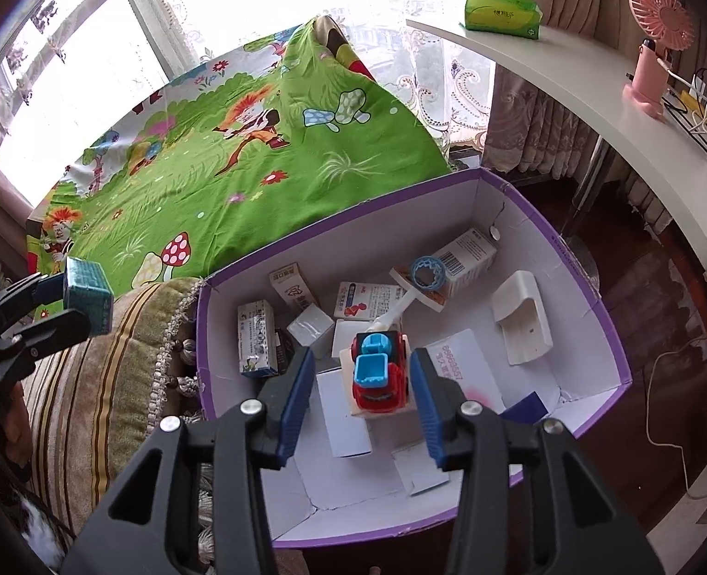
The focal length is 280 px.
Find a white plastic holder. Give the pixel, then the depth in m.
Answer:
[520,320], 0.249 m

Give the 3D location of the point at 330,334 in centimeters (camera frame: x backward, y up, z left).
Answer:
(-27.6, -4.6, 2.3)

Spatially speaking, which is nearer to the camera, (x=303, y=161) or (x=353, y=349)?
(x=353, y=349)

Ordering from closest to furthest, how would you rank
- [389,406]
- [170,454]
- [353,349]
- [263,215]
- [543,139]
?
[170,454], [389,406], [353,349], [263,215], [543,139]

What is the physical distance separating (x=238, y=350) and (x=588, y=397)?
1.118 feet

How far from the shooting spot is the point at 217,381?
21.6cm

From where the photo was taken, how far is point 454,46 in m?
0.561

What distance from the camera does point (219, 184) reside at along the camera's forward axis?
0.338m

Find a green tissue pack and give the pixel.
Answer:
(502, 10)

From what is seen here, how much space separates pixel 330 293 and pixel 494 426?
263mm

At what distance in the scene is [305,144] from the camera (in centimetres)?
32.0

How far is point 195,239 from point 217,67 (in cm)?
54.3

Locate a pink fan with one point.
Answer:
[654,62]

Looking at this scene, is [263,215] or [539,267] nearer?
[539,267]

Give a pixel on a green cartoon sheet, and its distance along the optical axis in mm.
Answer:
[249, 168], 340 mm

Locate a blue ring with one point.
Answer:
(427, 270)

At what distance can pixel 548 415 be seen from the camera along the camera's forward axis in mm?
215

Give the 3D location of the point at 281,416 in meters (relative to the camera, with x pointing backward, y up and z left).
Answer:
(-0.075, -0.038, 0.021)

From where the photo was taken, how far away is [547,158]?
2.566 ft

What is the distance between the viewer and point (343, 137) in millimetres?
305

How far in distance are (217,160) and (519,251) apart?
43.4 centimetres

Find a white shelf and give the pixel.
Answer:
(589,75)

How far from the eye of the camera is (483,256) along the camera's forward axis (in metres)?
0.276
